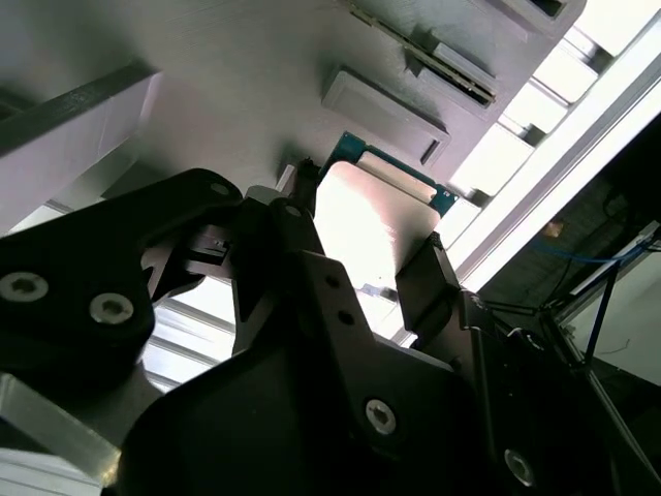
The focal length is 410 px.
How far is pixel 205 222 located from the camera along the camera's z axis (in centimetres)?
10.2

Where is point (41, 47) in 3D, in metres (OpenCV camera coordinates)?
(-0.124, -0.086, 0.175)

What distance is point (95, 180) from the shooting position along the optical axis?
0.691 feet

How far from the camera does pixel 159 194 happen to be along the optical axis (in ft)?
0.317

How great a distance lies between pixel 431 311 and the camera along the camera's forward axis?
13.1 cm

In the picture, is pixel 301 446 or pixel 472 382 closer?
pixel 301 446

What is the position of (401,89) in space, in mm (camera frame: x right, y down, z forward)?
(32, -69, 179)

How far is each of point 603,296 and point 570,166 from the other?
103.3cm

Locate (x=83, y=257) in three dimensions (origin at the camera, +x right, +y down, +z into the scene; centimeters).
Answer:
(-4.3, 0.2, 7.1)

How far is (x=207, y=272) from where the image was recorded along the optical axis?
4.26 inches

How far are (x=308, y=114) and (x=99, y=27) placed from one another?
0.308 ft

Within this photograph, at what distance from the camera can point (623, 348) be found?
1262 mm

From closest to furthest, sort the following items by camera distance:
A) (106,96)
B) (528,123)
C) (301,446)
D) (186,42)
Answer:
(301,446) < (106,96) < (186,42) < (528,123)

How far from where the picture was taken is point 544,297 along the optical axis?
1318 mm

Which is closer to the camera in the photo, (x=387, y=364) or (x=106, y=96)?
(x=387, y=364)

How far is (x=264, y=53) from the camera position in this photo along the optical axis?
17.4cm

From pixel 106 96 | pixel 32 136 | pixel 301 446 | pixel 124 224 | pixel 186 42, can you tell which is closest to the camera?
pixel 301 446

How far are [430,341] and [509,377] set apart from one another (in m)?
0.033

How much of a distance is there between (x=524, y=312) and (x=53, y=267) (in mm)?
1281

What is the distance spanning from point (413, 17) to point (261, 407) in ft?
0.529

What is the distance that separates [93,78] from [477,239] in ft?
0.687

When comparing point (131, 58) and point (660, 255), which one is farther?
point (660, 255)

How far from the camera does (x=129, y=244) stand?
0.079 m
